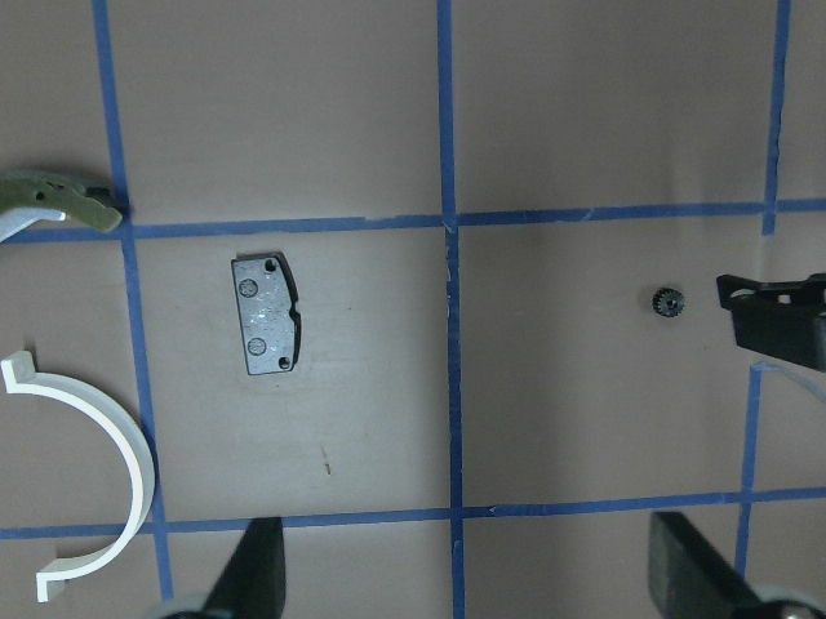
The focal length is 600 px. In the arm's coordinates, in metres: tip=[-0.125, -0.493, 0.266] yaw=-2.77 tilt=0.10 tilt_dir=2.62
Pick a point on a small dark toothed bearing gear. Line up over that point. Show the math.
Small dark toothed bearing gear: pixel (669, 302)
Spot straight below the gripper: (409, 311)
Offset right in the picture ≈ 0.201 m
Offset up in the picture ≈ 0.002 m
Picture right, in the arm's axes = (cos(yaw), sin(yaw)) = (cos(-2.77), sin(-2.77)) = (-0.932, -0.363)
Picture up, in the arm's axes = (-sin(yaw), cos(yaw)) = (0.363, -0.932)
Move = offset right × picture right + offset up × picture up = 0.201 × (-0.932, -0.363) + 0.002 × (0.363, -0.932) = (-0.187, -0.075) m
New position = tip + move = (-0.125, -0.493) + (-0.187, -0.075) = (-0.312, -0.568) m
Distance to move = √((-0.187)² + (-0.075)²) = 0.201 m
Lined up before the move (within 0.02 m)? 0.201 ≥ 0.02, so no
